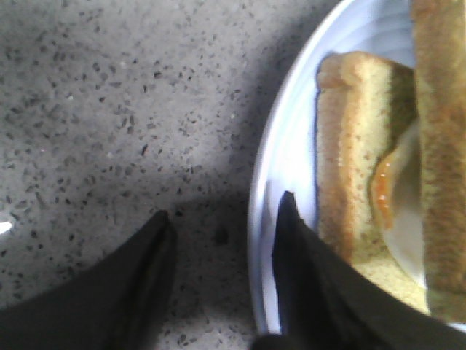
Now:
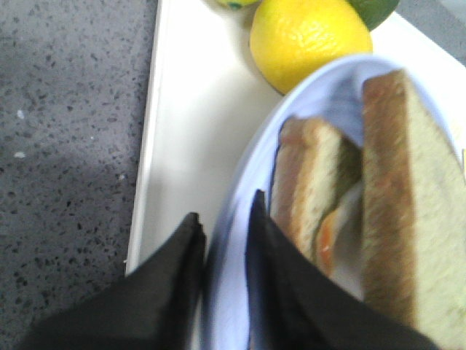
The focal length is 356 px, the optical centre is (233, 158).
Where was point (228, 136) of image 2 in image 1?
out of view
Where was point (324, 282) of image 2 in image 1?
on the gripper
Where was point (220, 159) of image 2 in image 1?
out of view
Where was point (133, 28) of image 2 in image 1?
out of view
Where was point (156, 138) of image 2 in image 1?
out of view
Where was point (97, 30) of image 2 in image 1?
out of view
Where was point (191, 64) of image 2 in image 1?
out of view
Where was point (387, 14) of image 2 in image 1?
out of view
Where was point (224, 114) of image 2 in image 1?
out of view
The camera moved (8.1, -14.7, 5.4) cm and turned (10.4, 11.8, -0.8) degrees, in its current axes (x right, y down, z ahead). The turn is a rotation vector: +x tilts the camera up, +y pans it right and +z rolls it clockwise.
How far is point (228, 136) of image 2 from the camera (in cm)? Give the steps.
In image 1: out of view, so can't triangulate
Depth by eye: about 20.4 cm
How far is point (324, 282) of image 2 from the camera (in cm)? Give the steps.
In image 1: it moves with the camera, so can't triangulate
Depth by eye: about 8.2 cm
